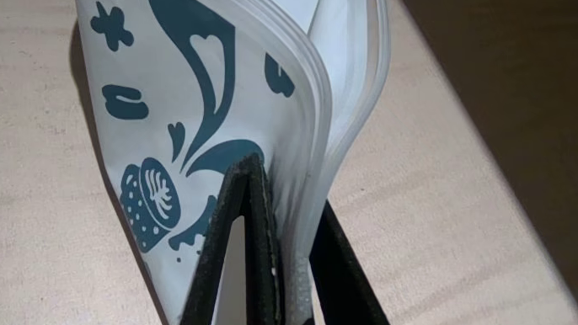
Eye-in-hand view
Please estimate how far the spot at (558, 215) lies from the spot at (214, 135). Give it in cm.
Approx. 14.3 cm.

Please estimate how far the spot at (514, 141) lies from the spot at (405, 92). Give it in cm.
Approx. 4.5 cm.

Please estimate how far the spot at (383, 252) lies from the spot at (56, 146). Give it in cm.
Approx. 11.4 cm.

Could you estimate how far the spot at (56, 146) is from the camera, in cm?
Approx. 17.3 cm.

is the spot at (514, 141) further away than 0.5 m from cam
No.

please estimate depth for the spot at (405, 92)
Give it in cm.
Approx. 22.2 cm.

